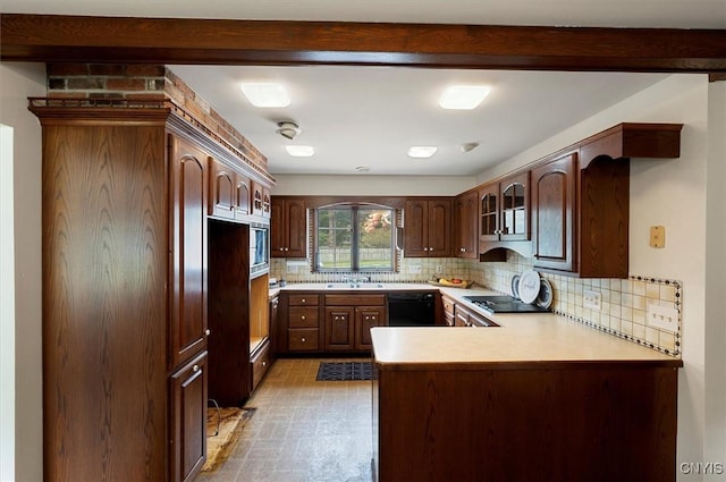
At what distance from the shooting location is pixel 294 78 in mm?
1867

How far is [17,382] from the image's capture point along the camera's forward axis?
4.85 feet

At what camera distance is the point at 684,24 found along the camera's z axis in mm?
1320

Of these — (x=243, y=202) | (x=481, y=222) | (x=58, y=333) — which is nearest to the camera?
(x=58, y=333)

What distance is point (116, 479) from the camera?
1633 mm

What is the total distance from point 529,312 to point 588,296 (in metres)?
0.52

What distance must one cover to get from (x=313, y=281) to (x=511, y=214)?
114 inches

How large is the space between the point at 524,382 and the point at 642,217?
1190mm

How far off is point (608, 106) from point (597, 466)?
2.17m

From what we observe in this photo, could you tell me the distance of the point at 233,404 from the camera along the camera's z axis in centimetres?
298

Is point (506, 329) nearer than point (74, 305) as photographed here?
No

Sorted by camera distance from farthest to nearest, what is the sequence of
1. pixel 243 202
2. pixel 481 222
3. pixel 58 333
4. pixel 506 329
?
1. pixel 481 222
2. pixel 243 202
3. pixel 506 329
4. pixel 58 333

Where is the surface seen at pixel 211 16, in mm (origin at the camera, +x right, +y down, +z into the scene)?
(-574, -852, 1267)

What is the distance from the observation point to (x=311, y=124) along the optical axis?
8.58 feet

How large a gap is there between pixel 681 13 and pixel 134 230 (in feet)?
8.13

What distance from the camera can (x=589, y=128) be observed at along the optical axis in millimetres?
2471

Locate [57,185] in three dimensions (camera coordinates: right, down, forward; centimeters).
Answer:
(-146, -27, 160)

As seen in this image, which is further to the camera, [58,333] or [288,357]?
[288,357]

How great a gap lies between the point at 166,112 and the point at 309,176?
313 centimetres

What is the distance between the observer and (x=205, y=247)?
2021 millimetres

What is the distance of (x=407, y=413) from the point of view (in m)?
1.67

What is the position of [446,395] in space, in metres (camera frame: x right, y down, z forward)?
(0.42, 0.78, 1.68)
